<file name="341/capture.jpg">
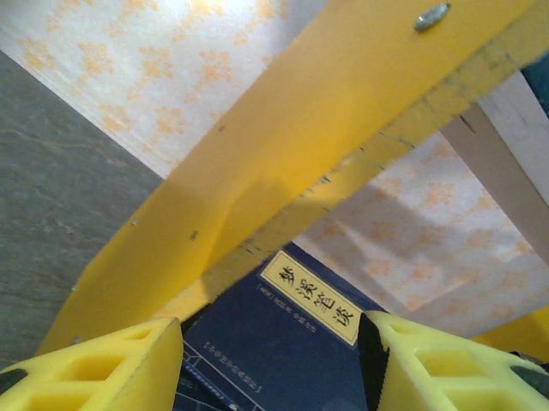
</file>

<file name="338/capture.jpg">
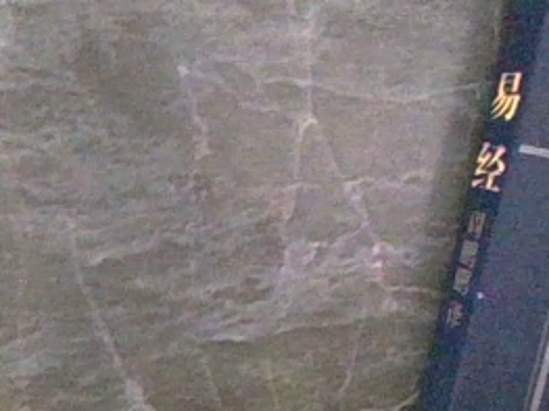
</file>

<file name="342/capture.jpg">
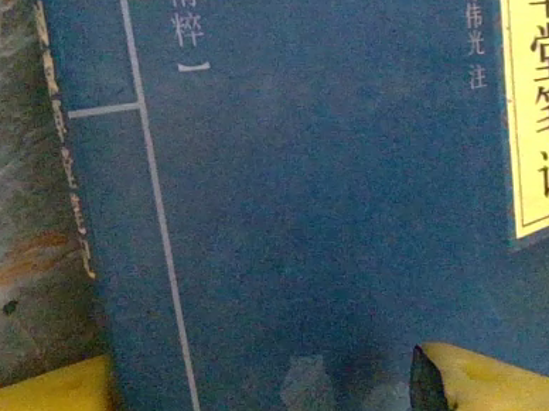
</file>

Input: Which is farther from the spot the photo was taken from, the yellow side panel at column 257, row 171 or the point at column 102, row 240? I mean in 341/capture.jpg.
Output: The point at column 102, row 240
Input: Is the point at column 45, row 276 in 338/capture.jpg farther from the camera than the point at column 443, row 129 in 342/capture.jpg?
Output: No
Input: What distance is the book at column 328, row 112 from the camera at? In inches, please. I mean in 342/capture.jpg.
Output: 4 inches
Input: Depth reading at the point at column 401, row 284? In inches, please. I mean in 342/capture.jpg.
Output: 4 inches
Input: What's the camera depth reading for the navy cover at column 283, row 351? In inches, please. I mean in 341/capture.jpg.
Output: 10 inches
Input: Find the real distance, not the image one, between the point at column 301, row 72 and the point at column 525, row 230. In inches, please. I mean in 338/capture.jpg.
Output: 1 inch
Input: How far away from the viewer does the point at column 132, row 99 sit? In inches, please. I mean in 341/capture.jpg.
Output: 22 inches
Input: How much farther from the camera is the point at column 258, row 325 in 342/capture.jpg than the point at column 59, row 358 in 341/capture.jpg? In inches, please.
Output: 1 inch
